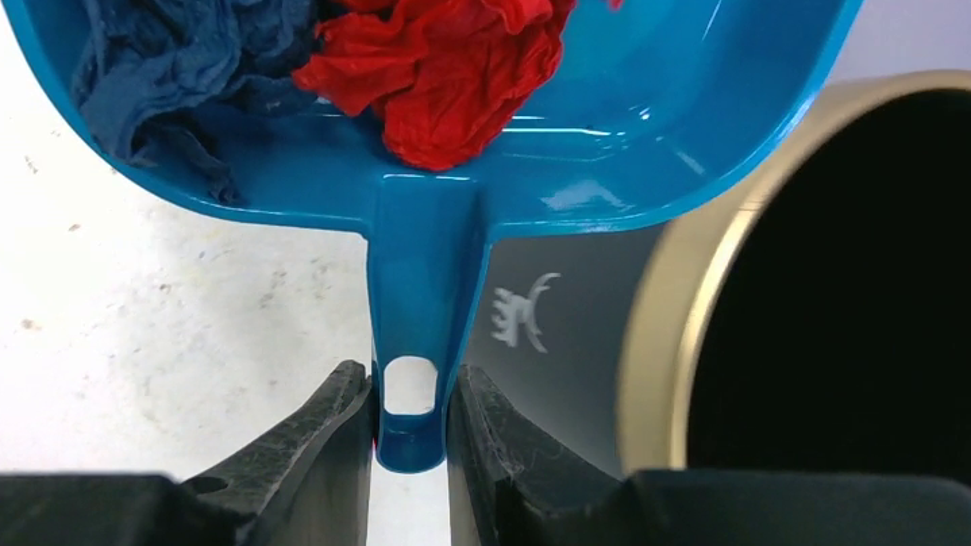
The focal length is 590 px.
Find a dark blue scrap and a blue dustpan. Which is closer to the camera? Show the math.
Dark blue scrap: at (196, 42), depth ≈ 8.4 cm
Blue dustpan: at (681, 89), depth ≈ 10.5 cm
Comparison: 8.4 < 10.5
Closer to the camera: dark blue scrap
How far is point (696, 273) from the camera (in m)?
0.183
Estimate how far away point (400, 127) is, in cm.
9.7
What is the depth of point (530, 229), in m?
0.098
